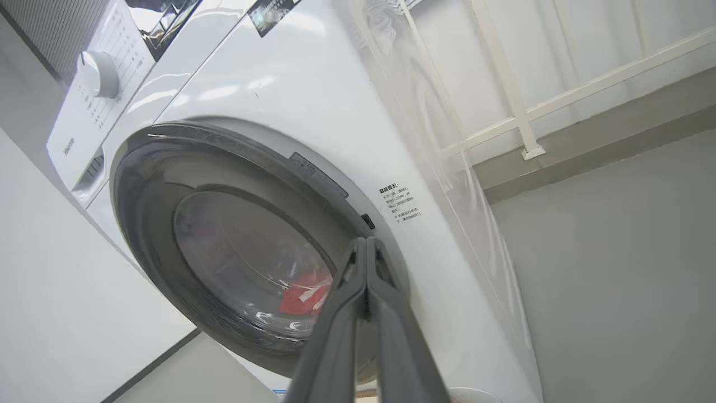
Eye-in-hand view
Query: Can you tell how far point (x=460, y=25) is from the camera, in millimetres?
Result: 867 mm.
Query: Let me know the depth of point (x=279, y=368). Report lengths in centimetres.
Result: 49.2 cm.
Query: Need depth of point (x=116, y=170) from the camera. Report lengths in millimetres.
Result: 336 mm.
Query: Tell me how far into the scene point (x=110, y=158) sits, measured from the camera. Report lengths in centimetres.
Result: 38.6 cm.
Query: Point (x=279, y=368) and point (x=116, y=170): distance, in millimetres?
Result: 411 mm.
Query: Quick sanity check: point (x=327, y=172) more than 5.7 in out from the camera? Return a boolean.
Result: True
